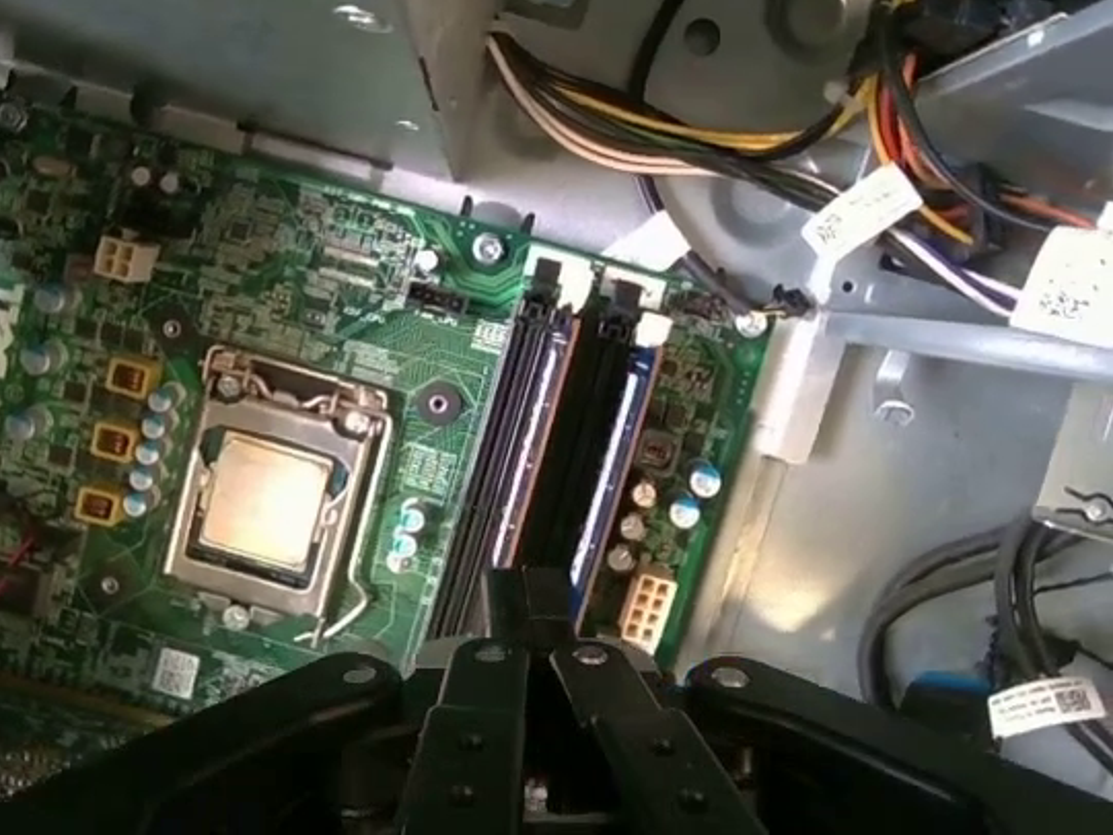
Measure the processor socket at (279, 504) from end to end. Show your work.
Real size ~ 6.6 cm
Edge pixels: (259, 605), (307, 369)
Apparent size = sqrt((307 - 259)**2 + (605 - 369)**2) = 241 px
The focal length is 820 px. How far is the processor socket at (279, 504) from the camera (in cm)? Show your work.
Depth = focal length * real size / apparent size = 820 * 6.6 / 241 = 22.5 cm
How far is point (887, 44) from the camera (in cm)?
15.5
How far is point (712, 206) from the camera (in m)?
0.22
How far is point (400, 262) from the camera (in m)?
0.22
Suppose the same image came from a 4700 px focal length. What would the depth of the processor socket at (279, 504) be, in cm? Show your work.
Depth = focal length * real size / apparent size = 4700 * 6.6 / 241 = 128.7 cm
